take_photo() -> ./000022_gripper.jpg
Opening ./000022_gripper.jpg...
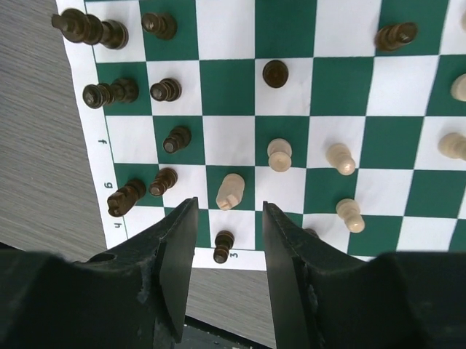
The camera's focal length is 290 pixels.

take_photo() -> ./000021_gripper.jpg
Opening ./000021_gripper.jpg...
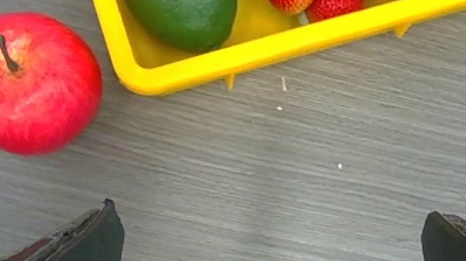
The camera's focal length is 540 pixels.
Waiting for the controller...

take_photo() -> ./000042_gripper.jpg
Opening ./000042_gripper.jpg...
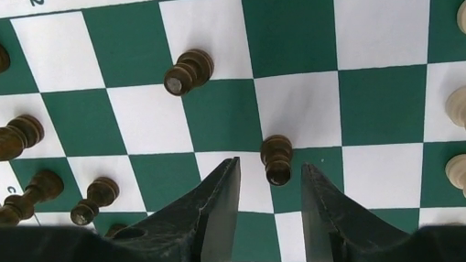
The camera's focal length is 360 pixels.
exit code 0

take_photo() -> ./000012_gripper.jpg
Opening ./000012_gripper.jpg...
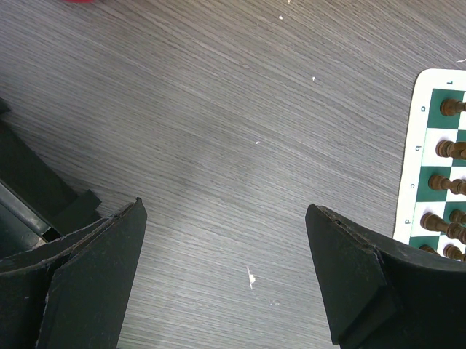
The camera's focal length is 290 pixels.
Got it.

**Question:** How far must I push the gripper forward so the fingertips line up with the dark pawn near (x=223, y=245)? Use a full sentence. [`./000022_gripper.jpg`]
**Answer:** Moving straight along its axis, the tool tip reaches the level of the dark pawn near (x=223, y=245) after 16 mm.

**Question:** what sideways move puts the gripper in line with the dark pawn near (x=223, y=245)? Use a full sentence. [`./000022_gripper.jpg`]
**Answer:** In the left-right direction, the dark pawn near (x=223, y=245) is displaced from the claw by 5 mm to the left.

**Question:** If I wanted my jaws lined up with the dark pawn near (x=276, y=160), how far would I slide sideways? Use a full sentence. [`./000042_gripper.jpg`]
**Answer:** Measured sideways from the fingers, the position of the dark pawn near (x=276, y=160) is 3 mm to the right.

